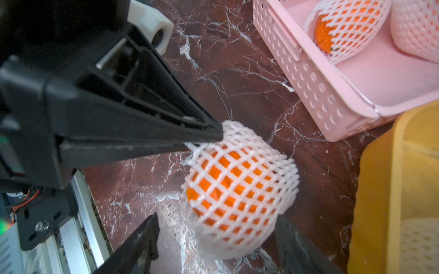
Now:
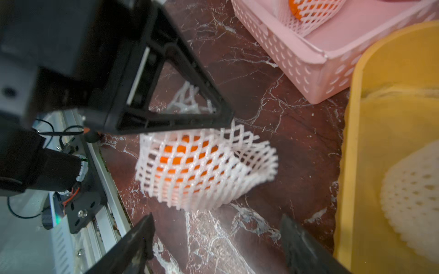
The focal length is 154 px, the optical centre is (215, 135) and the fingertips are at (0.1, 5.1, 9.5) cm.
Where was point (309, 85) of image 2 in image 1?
[334, 125]
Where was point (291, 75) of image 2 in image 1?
[311, 107]
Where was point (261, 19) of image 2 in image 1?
[301, 46]
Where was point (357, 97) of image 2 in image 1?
[400, 154]
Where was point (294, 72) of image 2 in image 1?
[317, 106]
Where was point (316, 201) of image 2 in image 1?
[326, 245]
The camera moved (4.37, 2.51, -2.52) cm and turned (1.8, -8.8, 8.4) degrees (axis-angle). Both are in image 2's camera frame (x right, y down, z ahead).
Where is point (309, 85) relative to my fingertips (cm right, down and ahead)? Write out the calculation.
Same point in image 1: (334, 125)
Lens distortion: small
Corrected for the turn = (334, 125) rotated by (-1.8, 8.8, -8.4) degrees = (374, 107)
Disparity in x = 374 - 309 = 65 px
Pixels from centre = 374 - 215 = 159 px
Depth = (focal length * move right - pixels from centre * move ahead) / disparity = (154 * 4.37 - 159 * (-2.52)) / 65 = (672.98 - (-400.68)) / 65 = 1073.66 / 65 = 16.5 cm
Right of the camera ~ 10.1 cm
Down from the camera ~ -4.9 cm
Offset = (right, down, depth) - fingertips = (10.1, -4.9, 16.5) - (0.1, 5.1, 9.5) = (10.0, -10.0, 7.0) cm
Between the fingers? no
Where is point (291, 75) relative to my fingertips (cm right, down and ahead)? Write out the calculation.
Same point in image 1: (311, 107)
Lens distortion: small
Corrected for the turn = (311, 107) rotated by (-1.8, 8.8, -8.4) degrees = (341, 92)
Disparity in x = 341 - 291 = 50 px
Pixels from centre = 341 - 215 = 126 px
Depth = (focal length * move right - pixels from centre * move ahead) / disparity = (154 * 4.37 - 126 * (-2.52)) / 50 = (672.98 - (-317.52)) / 50 = 990.5 / 50 = 19.8 cm
Right of the camera ~ 9.7 cm
Down from the camera ~ -7.1 cm
Offset = (right, down, depth) - fingertips = (9.7, -7.1, 19.8) - (0.1, 5.1, 9.5) = (9.6, -12.2, 10.3) cm
Between the fingers? no
